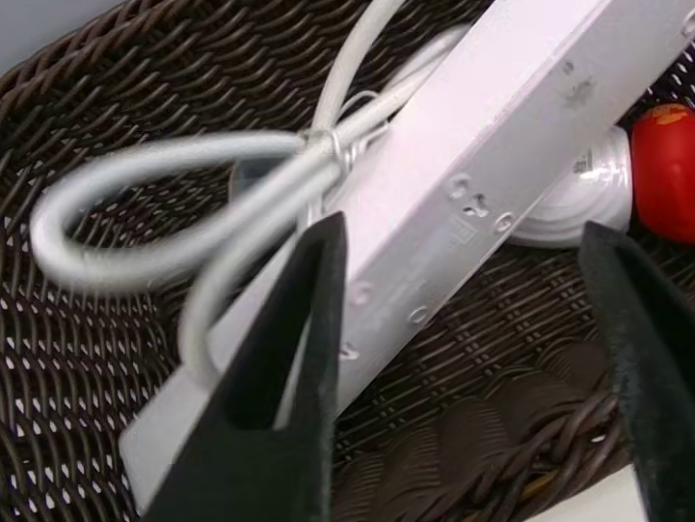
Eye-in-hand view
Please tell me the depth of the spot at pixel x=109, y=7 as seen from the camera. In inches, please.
Roughly 9.1 inches.
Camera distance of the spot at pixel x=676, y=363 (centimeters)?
9.0 centimeters or so.
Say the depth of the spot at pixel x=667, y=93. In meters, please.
Estimated at 0.234 meters.
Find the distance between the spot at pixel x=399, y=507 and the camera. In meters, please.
0.152 meters, roughly.
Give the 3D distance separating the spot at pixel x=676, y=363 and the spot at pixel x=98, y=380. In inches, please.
Just about 8.4 inches.
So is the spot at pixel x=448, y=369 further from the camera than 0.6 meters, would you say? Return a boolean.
False
